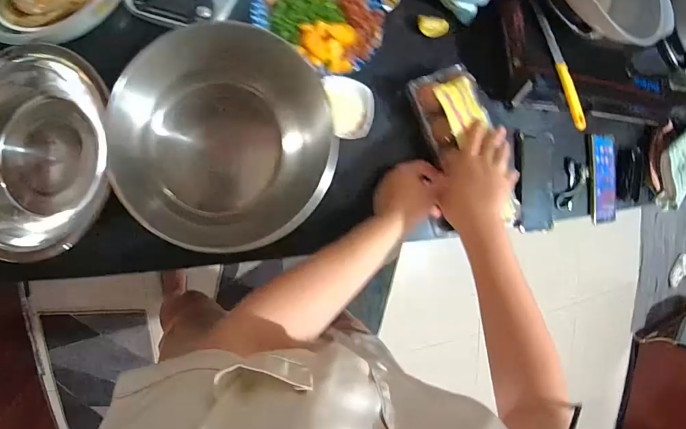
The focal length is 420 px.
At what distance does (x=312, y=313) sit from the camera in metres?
0.429

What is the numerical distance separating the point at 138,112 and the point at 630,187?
87.4 centimetres

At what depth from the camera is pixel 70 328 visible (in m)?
1.133

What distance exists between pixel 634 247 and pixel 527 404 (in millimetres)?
2086

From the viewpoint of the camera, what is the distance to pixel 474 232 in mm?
438

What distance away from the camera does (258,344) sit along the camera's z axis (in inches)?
13.55

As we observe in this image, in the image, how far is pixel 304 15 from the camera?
49.1 cm

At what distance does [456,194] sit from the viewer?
0.469 m

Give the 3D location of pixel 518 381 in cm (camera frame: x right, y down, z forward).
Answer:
(18.4, 17.1, 38.4)

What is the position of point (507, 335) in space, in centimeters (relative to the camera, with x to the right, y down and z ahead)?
(17.2, 12.5, 40.1)

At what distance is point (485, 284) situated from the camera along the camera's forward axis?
1.400ft

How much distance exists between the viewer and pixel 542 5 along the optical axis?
1.707ft

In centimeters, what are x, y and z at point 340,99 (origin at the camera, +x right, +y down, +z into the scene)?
(-0.2, -14.4, 51.7)

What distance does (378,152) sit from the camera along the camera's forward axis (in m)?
0.543
